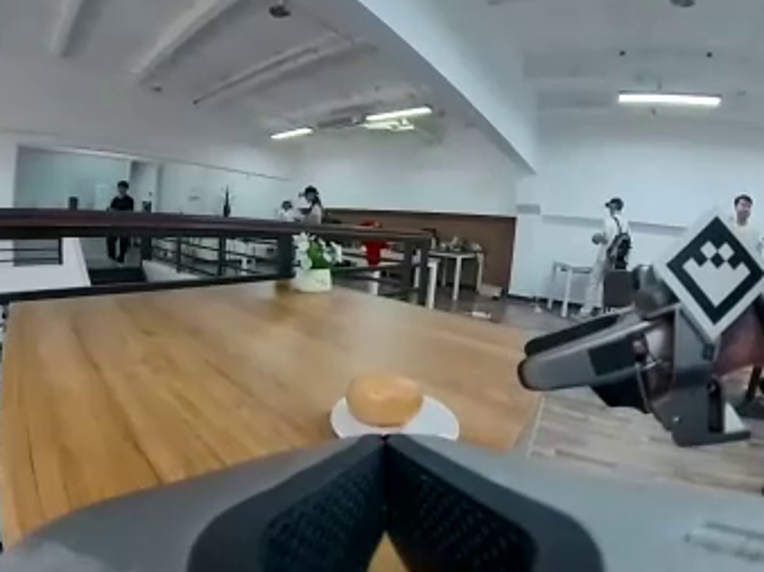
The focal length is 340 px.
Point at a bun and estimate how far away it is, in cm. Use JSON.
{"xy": [380, 399], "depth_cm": 36.5}
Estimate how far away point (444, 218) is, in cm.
560.2
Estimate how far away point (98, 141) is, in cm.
487.0
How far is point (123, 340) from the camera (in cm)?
52.6
